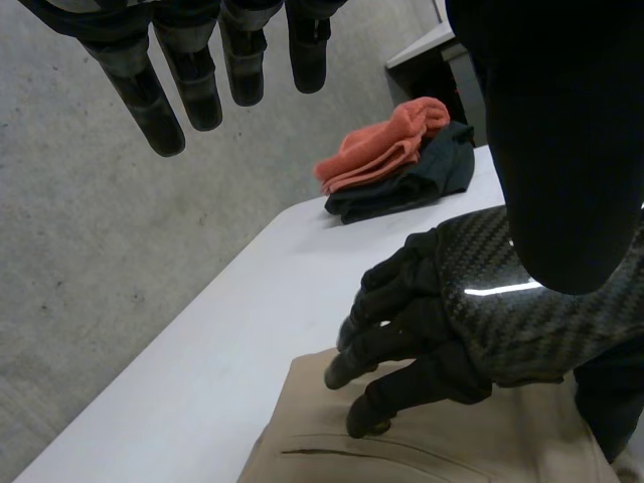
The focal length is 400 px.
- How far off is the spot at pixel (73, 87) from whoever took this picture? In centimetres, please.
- Estimated at 64.3 centimetres.
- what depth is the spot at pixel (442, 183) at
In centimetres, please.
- That's 57.7 centimetres.
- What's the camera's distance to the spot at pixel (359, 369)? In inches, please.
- Around 8.4 inches.
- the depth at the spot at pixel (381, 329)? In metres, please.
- The spot at pixel (381, 329) sits about 0.208 metres away.
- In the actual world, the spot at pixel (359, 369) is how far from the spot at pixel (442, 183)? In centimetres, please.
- Around 42.5 centimetres.
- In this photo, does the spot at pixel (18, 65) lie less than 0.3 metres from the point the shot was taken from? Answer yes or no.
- no
